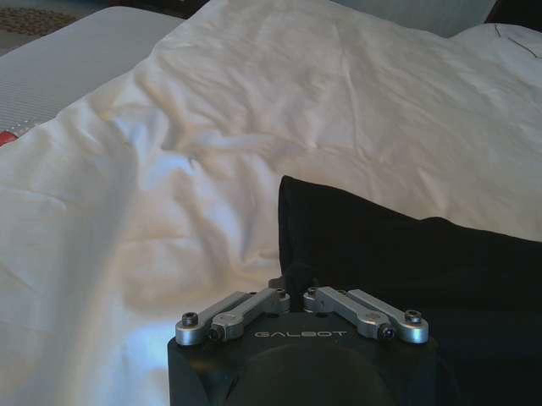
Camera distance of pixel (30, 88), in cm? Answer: 76.4
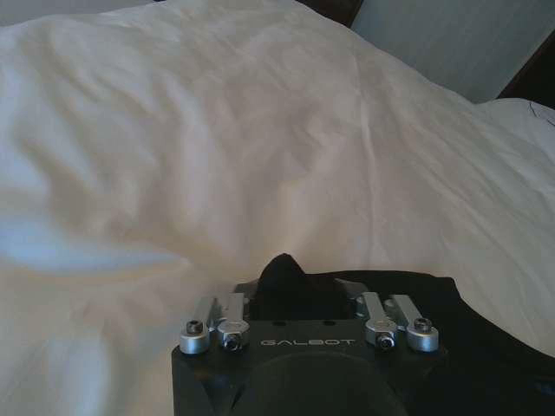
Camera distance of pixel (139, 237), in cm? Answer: 18.2
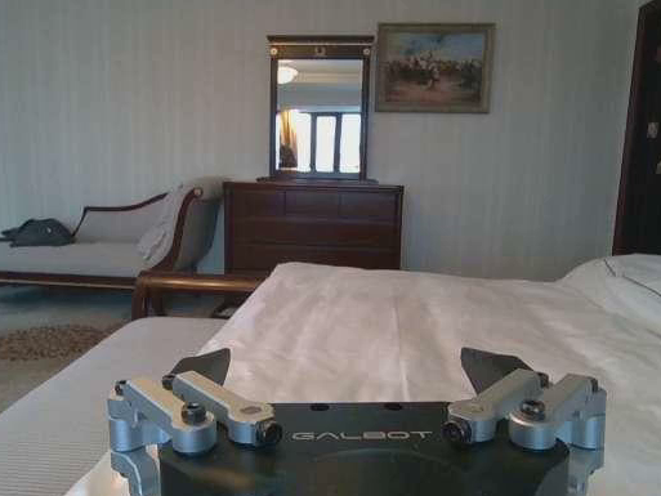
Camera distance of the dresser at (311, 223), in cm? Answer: 327.5
